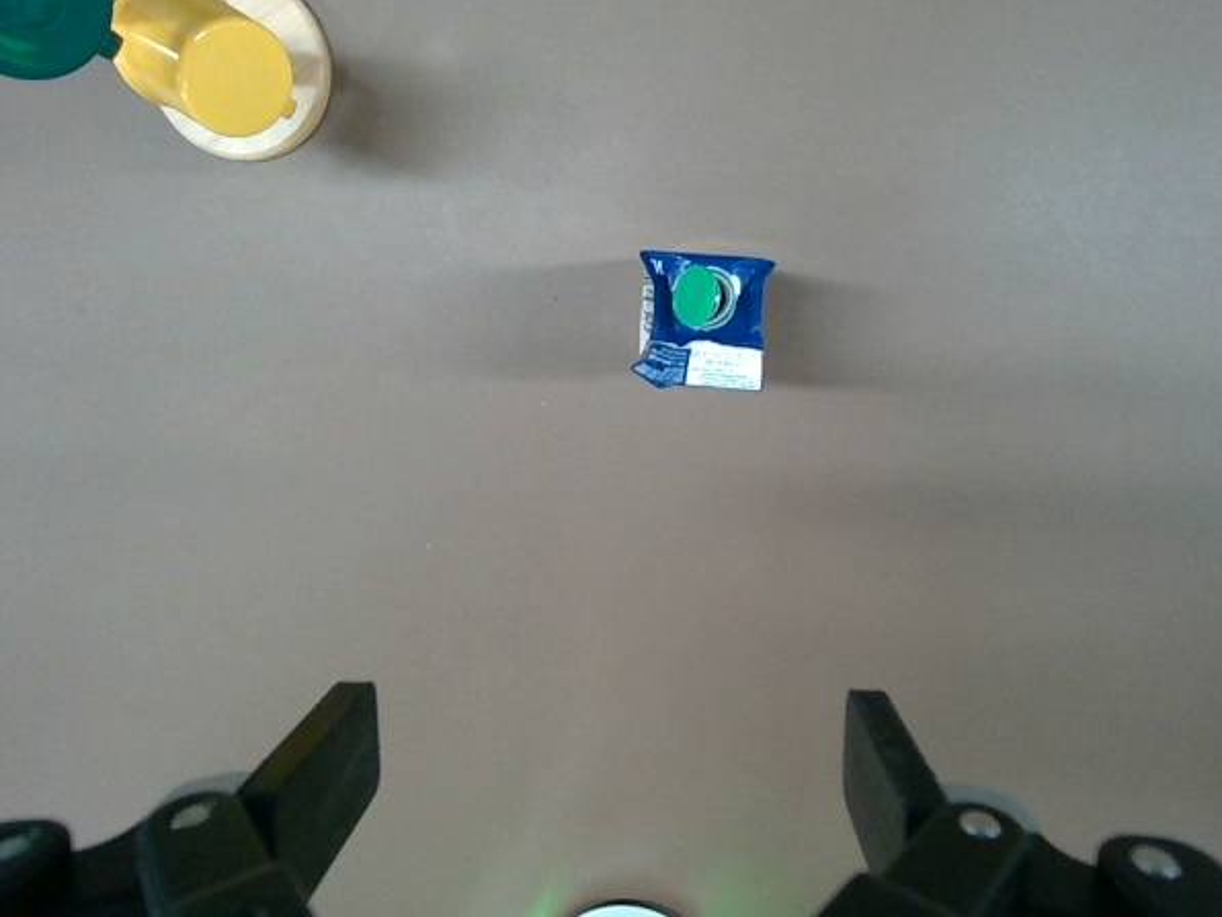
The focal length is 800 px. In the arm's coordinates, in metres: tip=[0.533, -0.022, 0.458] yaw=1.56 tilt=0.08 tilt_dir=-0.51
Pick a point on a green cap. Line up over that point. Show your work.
Green cap: at (56, 3)
Going straight down, the gripper lands at: (673, 417)
Offset right in the image ≈ -0.237 m
Offset up in the image ≈ 0.210 m
Image right, in the arm's axes = (cos(yaw), sin(yaw)) = (cos(1.56), sin(1.56)) = (0.011, 1.000)
Image up, in the arm's axes = (-sin(yaw), cos(yaw)) = (-1.000, 0.011)
Move = offset right × image right + offset up × image up = -0.237 × (0.011, 1.000) + 0.210 × (-1.000, 0.011) = (-0.213, -0.235) m
Target = tip + move = (0.533, -0.022) + (-0.213, -0.235) = (0.320, -0.257) m
Length of the move = √((-0.213)² + (-0.235)²) = 0.317 m
Lined up before moving (within 0.02 m)? 0.317 ≥ 0.02, so no
